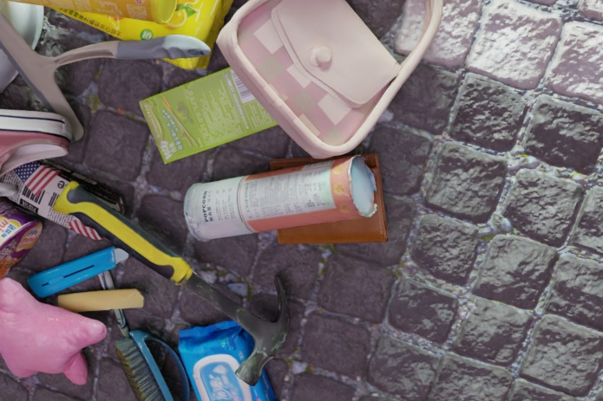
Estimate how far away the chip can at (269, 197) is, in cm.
90.3
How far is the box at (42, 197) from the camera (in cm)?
101.9
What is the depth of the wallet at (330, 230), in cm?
93.3
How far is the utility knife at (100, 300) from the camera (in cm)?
103.9
